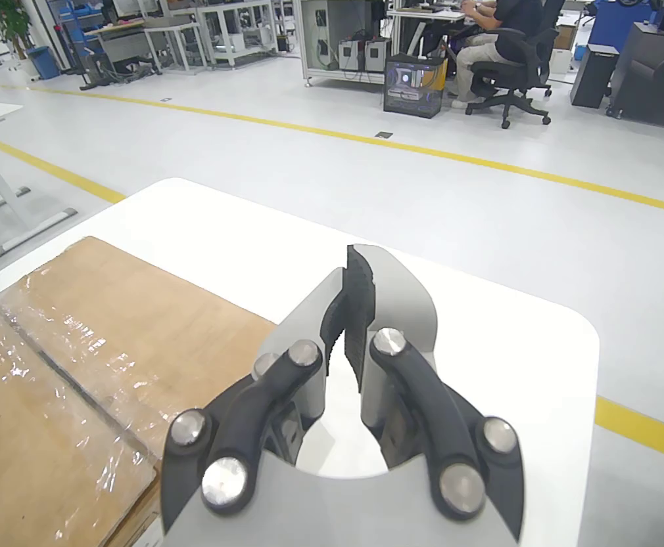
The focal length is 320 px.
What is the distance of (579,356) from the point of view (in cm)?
38.3

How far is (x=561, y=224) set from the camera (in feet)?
4.870

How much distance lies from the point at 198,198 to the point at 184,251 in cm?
19.7

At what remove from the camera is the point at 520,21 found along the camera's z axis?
79.80 inches

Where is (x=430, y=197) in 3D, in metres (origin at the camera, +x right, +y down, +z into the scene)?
(0.546, -0.427, 1.746)

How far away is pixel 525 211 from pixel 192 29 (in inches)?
202.00

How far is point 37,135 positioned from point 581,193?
476.4cm

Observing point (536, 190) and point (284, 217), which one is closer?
point (284, 217)

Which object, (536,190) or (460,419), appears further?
(536,190)

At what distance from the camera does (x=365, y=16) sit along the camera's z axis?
309.4 cm

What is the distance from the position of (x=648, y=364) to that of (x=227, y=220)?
138.0 cm

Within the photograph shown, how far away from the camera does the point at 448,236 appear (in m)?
1.500

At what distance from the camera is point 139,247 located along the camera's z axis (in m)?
0.646

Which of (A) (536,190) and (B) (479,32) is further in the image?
(B) (479,32)

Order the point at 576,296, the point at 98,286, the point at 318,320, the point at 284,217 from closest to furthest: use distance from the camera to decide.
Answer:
1. the point at 318,320
2. the point at 98,286
3. the point at 284,217
4. the point at 576,296

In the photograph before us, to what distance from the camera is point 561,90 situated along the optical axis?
9.711ft

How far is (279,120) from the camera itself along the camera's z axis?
2777mm

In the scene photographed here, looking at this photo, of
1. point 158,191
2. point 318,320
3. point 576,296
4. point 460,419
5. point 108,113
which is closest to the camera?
point 460,419

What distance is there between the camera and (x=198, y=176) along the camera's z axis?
217.3 centimetres

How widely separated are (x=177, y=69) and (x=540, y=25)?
15.690 ft

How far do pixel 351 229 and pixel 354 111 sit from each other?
1707 millimetres

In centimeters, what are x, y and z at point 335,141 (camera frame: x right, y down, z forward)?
(1.2, -99.5, 237.7)

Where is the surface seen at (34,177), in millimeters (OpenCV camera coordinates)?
(-2293, -734, 2415)
